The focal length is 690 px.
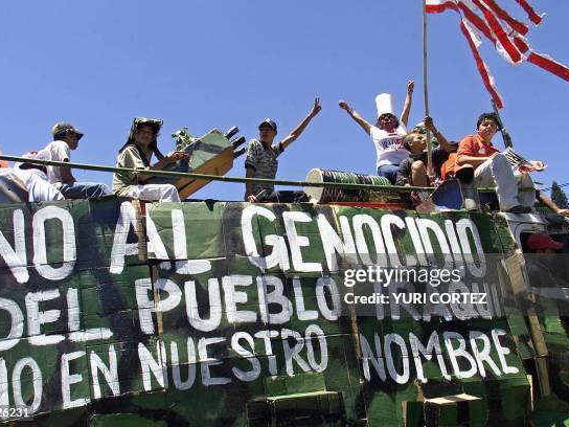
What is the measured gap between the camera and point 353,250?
22.9 ft

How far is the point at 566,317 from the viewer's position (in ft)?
25.0

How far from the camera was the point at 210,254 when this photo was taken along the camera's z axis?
250 inches

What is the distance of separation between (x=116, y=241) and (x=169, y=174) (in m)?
0.83

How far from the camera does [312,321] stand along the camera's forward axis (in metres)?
6.45

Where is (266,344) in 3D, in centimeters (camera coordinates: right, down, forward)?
(-16, 118, 621)

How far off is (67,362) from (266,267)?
6.47 ft

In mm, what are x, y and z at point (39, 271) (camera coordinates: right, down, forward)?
(-2035, 482, 5720)

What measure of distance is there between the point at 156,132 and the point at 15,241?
231 centimetres

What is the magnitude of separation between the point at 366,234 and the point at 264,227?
1123 millimetres

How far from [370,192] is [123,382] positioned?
3.70 m

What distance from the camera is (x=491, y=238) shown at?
25.4ft

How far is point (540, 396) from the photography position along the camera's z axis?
7122 millimetres

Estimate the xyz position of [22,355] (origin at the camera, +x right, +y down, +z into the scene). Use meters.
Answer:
(-2.07, 1.12, 5.44)

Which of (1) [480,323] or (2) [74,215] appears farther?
(1) [480,323]

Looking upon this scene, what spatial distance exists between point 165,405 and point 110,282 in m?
1.14

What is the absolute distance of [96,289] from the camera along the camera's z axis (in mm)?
5832

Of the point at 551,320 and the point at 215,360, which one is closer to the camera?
the point at 215,360

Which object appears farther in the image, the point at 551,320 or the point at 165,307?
the point at 551,320

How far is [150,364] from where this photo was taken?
5745 mm

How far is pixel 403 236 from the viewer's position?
7297mm
